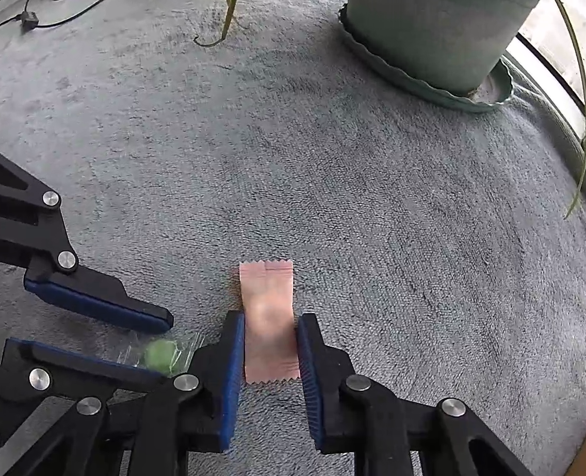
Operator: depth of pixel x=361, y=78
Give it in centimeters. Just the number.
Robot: 19.1
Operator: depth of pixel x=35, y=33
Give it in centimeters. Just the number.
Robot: 22.3
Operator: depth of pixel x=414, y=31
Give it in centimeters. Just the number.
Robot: 15.4
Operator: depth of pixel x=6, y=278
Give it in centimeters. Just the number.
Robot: 12.0
